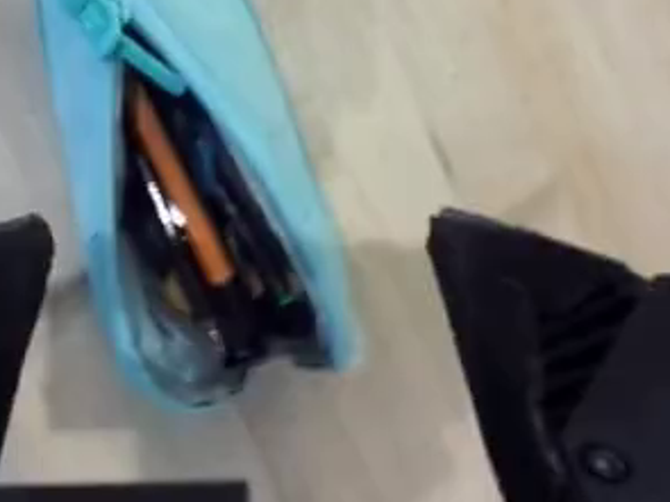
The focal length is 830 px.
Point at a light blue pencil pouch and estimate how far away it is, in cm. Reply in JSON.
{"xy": [146, 19], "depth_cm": 29.1}
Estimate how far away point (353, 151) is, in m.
0.39
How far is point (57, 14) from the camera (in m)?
0.33
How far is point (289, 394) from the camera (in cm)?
38.2
